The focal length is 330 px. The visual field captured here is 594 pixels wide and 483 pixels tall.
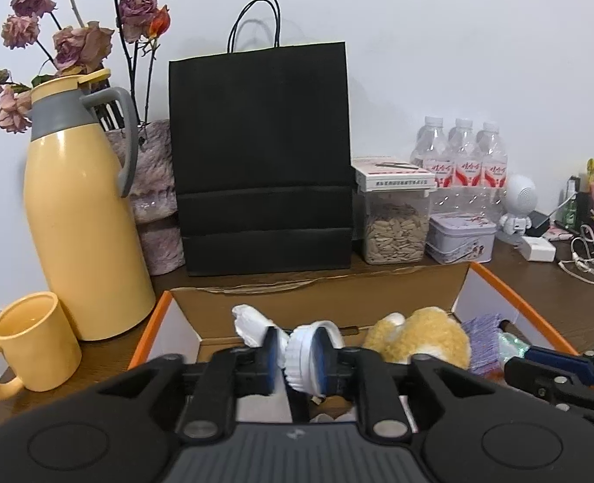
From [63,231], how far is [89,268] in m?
0.05

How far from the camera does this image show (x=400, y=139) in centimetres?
53.4

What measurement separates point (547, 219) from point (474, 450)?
2.294 feet

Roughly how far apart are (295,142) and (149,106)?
28.9 cm

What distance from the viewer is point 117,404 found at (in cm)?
6.0

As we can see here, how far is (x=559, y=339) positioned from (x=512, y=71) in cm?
56.0

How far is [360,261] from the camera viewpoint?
1.644ft

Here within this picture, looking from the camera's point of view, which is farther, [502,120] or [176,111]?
[502,120]

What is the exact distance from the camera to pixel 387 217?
0.46 m

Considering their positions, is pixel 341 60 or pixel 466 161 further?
pixel 466 161

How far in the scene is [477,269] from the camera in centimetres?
30.9

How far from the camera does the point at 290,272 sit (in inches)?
19.06

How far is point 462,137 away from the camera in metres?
0.50

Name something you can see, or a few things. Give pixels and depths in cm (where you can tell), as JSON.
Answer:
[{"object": "yellow mug", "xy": [31, 349], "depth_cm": 22.8}, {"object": "orange-rimmed cardboard box", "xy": [522, 297]}, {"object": "tin", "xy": [461, 236], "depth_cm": 45.2}, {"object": "black paper bag", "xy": [261, 153], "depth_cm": 43.2}, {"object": "yellow thermos", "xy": [79, 223], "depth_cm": 29.1}, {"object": "white ribbed lid", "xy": [300, 358]}]

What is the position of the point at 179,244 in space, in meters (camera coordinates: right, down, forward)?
(-0.189, 0.004, 0.497)

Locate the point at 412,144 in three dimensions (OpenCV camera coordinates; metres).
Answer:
(0.206, -0.176, 0.537)

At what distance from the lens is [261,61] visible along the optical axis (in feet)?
1.28

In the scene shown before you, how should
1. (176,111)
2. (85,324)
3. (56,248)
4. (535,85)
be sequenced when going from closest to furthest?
1. (56,248)
2. (85,324)
3. (176,111)
4. (535,85)
